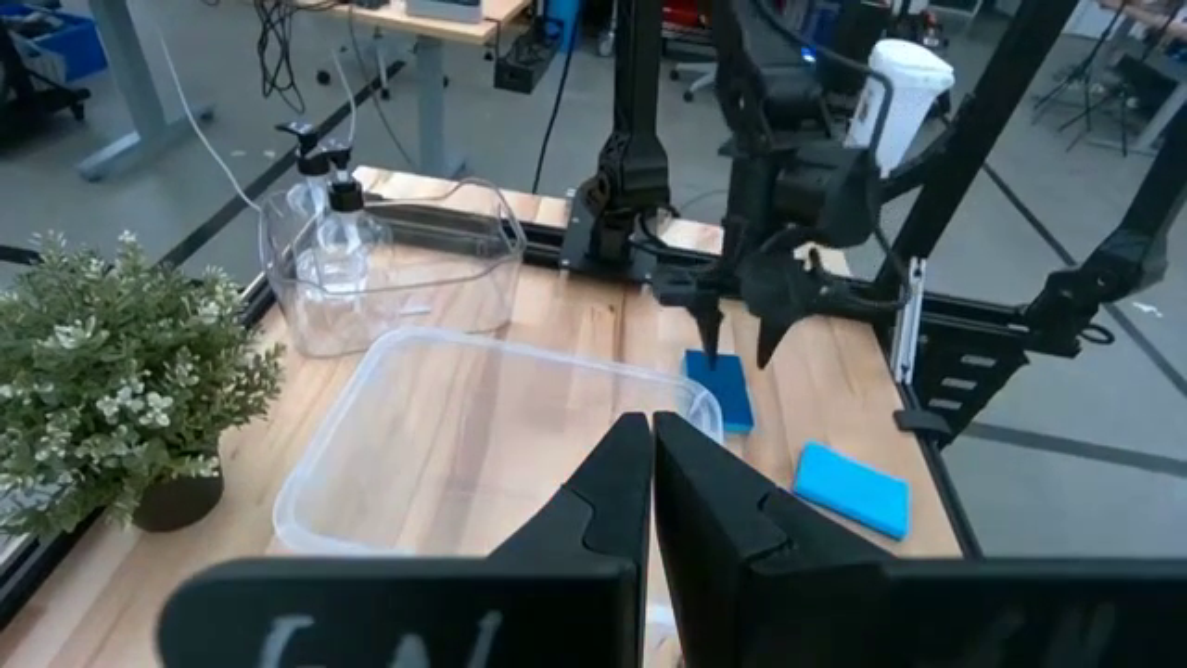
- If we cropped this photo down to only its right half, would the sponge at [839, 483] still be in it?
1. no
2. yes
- 2. yes
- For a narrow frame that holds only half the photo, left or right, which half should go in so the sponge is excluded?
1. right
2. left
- 2. left
